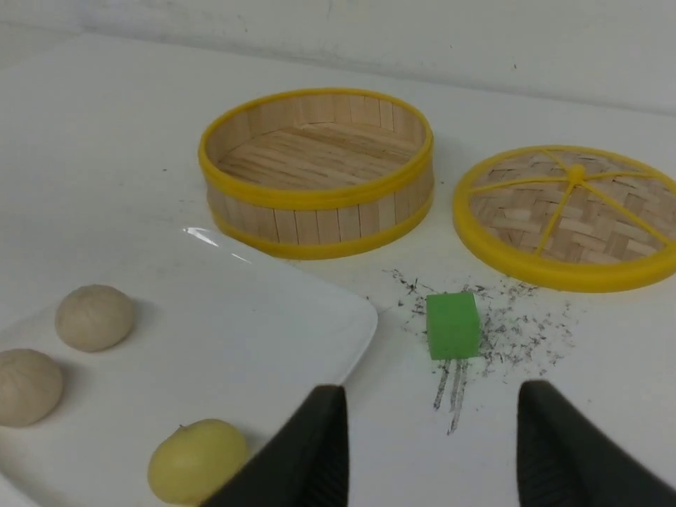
| object width the basket at [315, 155] | 8.0 in. |
| the basket at [315, 155] depth (from camera) | 25.6 in. |
